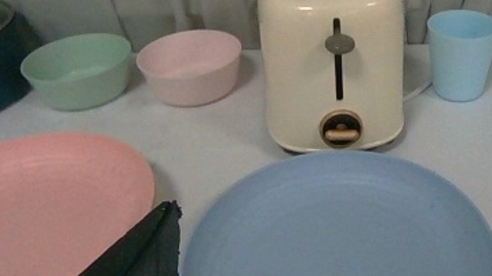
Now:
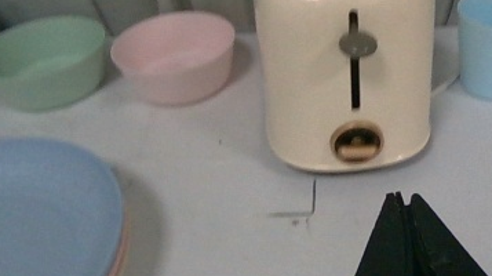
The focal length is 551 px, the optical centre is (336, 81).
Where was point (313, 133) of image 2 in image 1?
[304, 120]
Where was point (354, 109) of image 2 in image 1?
[338, 99]
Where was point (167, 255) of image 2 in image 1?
[186, 216]
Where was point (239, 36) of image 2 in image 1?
[245, 51]
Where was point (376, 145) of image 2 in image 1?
[357, 130]
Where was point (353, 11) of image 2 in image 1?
[336, 18]
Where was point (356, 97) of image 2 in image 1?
[339, 89]
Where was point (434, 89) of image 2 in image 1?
[409, 90]
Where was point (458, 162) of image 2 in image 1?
[426, 149]
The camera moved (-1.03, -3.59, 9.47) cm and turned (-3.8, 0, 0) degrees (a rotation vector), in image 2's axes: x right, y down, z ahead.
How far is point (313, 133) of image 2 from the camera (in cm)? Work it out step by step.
Same point in image 1: (304, 120)
Lens distortion: small
With the camera's turn undone = (304, 120) rotated by (3.8, 0, 0) degrees = (304, 83)
Shift in y = 83 - 133 = -50 px
Pixels from centre = 83 - 81 = 2 px
Depth = (focal length * move down - pixels from centre * move ahead) / shift = (551 * (-3.59) - 2 * 9.47) / (-50) = (-1978.09 - 18.94) / (-50) = -1997.03 / (-50) = 39.9 cm
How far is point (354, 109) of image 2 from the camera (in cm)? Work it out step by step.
Same point in image 1: (338, 99)
Lens distortion: small
With the camera's turn undone = (338, 99) rotated by (3.8, 0, 0) degrees = (338, 62)
Shift in y = 62 - 109 = -47 px
Pixels from centre = 62 - 81 = -19 px
Depth = (focal length * move down - pixels from centre * move ahead) / shift = (551 * (-3.59) - (-19) * 9.47) / (-47) = (-1978.09 - (-179.93)) / (-47) = -1798.16 / (-47) = 38.3 cm
